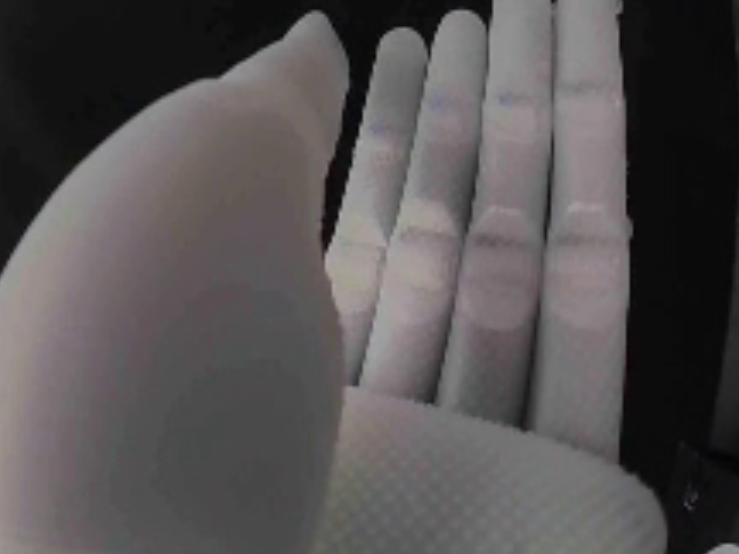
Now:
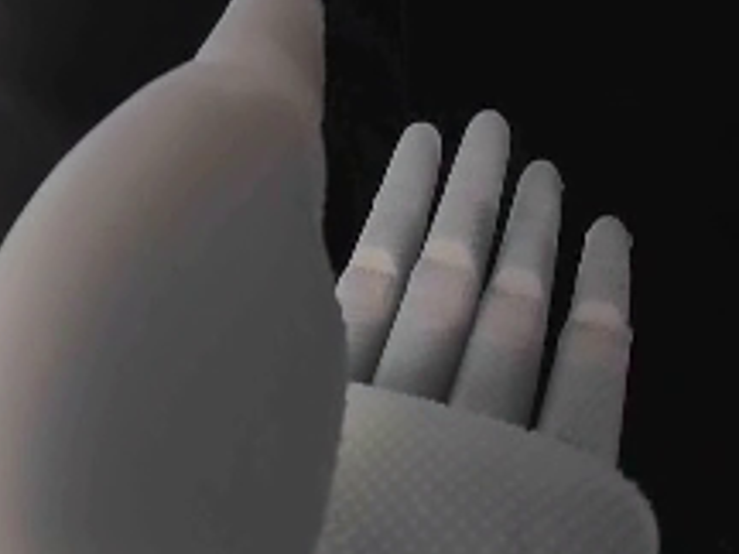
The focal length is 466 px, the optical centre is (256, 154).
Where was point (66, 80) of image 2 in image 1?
[53, 79]
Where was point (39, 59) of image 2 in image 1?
[29, 46]
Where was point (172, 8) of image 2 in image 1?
[170, 62]
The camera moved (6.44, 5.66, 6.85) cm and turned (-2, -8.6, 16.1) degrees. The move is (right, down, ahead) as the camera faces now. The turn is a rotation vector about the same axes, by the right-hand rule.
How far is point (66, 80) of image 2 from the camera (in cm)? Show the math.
Same point in image 1: (53, 79)
Lens distortion: too large to triangulate
Depth by eye ≈ 77.5 cm
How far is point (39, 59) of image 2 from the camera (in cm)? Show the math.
Same point in image 1: (29, 46)
Lens distortion: too large to triangulate
Depth by eye ≈ 82.6 cm
